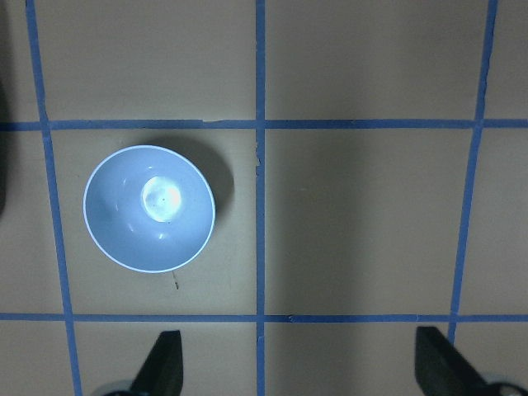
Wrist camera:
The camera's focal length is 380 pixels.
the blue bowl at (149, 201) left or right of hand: left
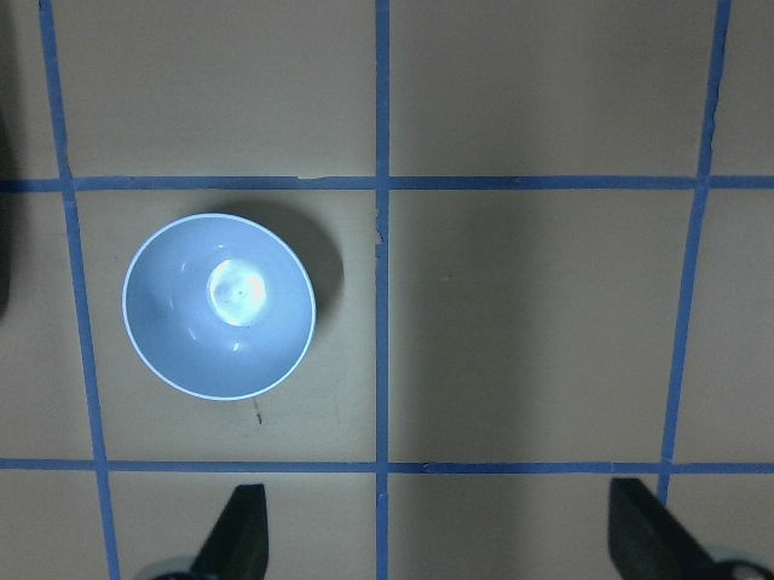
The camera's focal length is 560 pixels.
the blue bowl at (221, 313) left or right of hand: left
